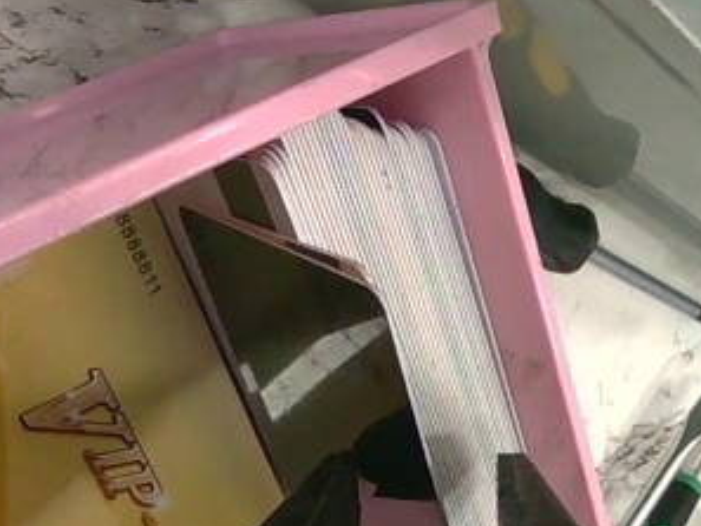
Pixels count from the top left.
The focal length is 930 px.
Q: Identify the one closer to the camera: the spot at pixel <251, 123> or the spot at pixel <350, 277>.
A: The spot at pixel <251, 123>.
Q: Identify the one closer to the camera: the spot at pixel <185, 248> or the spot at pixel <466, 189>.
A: The spot at pixel <466, 189>.
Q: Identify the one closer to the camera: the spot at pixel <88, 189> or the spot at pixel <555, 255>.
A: The spot at pixel <88, 189>.
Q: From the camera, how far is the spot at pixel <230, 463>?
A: 17.7 centimetres.
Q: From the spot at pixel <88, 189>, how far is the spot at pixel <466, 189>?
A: 5.5 centimetres.
